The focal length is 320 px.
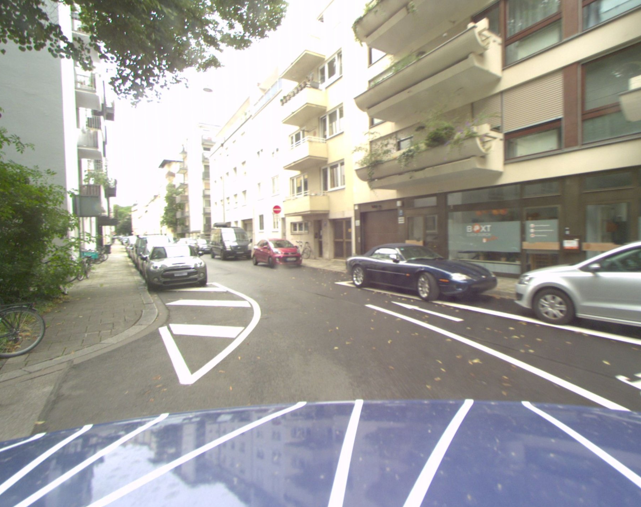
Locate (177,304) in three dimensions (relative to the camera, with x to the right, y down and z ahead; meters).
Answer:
(-3.63, 1.29, 9.05)

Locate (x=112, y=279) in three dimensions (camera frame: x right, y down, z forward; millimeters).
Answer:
(-8509, 1026, 14809)

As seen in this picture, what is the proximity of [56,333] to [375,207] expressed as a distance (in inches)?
437

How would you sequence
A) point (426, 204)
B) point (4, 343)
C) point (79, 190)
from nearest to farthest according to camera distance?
point (4, 343) → point (426, 204) → point (79, 190)

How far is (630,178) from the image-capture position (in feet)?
23.1

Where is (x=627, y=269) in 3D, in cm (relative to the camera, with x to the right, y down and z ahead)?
(523, 28, 493)

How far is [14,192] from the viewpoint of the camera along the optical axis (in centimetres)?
803

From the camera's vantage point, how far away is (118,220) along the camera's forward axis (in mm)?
32972

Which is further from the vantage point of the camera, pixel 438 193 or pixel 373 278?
pixel 438 193

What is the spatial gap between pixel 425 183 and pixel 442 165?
1377mm

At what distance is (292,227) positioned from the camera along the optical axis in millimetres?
22477

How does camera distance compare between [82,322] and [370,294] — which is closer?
[82,322]

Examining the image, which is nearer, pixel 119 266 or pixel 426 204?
pixel 426 204

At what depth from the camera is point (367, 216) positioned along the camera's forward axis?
1505 centimetres

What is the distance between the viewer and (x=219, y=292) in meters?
10.4

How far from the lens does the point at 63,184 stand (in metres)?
12.4

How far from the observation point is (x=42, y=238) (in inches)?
335

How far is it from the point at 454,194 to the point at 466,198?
1348mm

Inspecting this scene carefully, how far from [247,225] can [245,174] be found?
5.03 metres

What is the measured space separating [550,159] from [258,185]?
80.4 feet

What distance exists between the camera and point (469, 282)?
6587mm

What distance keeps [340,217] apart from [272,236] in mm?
10785

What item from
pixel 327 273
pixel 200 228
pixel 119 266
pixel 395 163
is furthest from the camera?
pixel 200 228
